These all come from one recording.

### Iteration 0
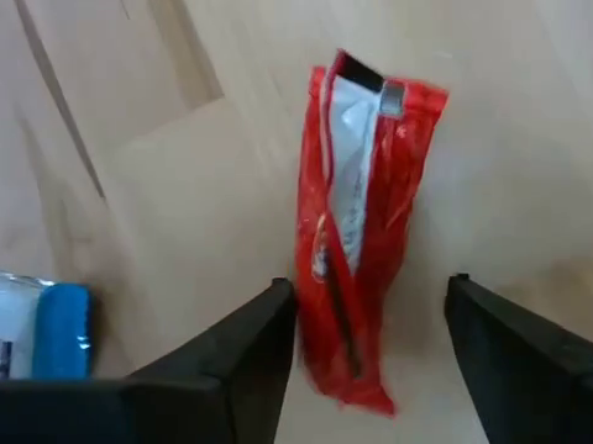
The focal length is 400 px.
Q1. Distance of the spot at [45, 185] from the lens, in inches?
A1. about 4.8 in

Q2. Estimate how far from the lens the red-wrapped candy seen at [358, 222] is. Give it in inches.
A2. about 3.5 in

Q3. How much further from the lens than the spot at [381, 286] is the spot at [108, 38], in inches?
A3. about 1.0 in

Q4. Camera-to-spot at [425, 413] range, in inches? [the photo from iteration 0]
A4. about 4.1 in

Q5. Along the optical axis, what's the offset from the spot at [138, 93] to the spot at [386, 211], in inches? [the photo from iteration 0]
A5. about -1.1 in


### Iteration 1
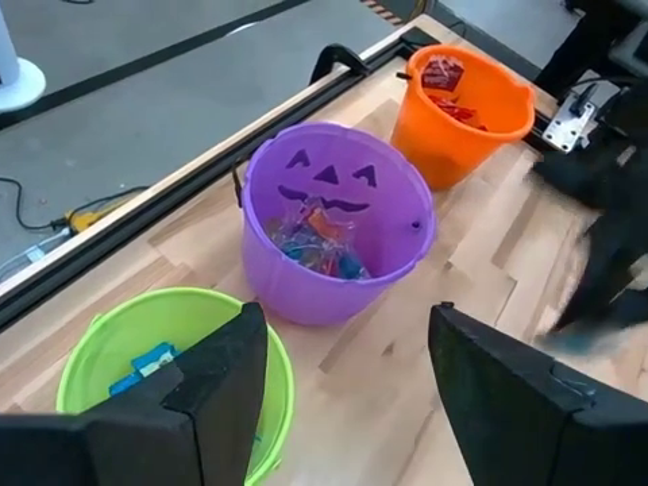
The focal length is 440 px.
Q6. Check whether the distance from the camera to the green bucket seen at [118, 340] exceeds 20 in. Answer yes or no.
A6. no

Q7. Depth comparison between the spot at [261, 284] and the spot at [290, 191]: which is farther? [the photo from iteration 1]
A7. the spot at [290, 191]

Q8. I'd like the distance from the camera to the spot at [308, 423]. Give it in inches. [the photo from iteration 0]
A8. about 4.3 in

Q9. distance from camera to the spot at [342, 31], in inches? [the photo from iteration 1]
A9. about 92.5 in

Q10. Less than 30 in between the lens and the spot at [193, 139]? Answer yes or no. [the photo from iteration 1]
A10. no

